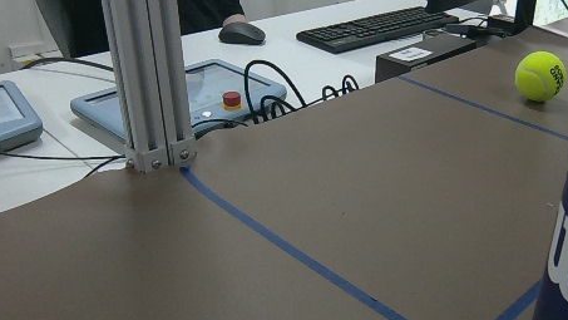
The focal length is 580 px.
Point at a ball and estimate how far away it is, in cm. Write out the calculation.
Position in the image: (541, 74)
Endpoints: (515, 76), (566, 76)
Apparent size = 566 − 515 = 51 px
Actual size ≈ 6.6 cm
Depth = focal length × actual size / apparent size = 580 × 6.6 / 51 = 75.1 cm
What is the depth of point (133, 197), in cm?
56.3
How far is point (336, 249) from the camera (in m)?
0.509
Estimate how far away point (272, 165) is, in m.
0.631
